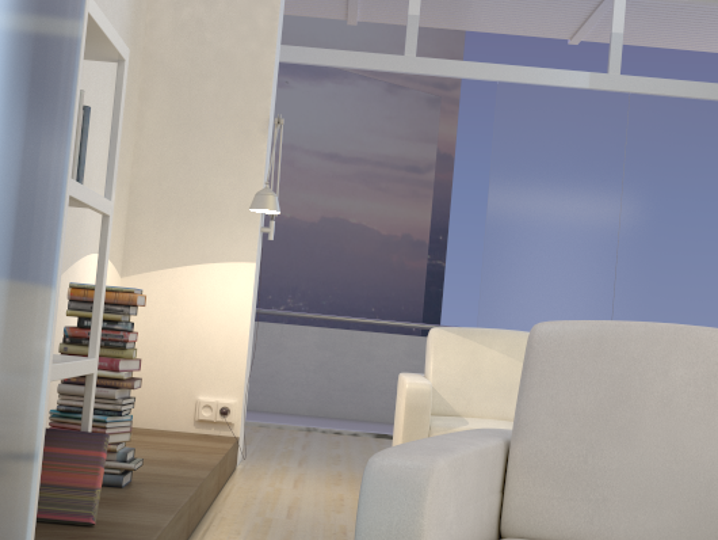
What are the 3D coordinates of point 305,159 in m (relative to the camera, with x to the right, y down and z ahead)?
(-0.66, -1.35, 14.71)

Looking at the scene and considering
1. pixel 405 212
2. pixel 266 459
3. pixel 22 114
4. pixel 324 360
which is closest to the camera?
pixel 22 114

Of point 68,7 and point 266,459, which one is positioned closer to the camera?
point 68,7

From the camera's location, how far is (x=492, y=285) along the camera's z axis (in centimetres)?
901

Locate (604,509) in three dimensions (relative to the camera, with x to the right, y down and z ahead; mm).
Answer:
(506, 492, 2496)

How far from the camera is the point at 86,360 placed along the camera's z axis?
336 cm

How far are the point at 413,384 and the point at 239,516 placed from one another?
52.8 inches

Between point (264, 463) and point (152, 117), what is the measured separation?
1.99m

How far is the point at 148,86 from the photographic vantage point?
21.0 ft

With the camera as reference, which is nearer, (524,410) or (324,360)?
(524,410)

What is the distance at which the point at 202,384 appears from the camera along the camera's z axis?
634 centimetres

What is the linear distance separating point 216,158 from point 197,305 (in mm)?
795

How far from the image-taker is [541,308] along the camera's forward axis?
9.01 m

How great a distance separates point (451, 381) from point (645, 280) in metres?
3.18

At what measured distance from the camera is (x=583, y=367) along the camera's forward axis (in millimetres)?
2629

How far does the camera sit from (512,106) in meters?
9.08

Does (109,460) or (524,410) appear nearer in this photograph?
(524,410)

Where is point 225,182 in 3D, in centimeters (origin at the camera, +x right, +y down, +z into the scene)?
(-71, -47, 639)

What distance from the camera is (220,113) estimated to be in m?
6.41

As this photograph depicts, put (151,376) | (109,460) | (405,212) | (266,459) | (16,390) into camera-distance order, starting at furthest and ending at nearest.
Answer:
(405,212) > (266,459) > (151,376) > (109,460) > (16,390)

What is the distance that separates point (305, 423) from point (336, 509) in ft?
12.9

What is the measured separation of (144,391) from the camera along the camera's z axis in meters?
6.33

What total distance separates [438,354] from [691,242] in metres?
3.41
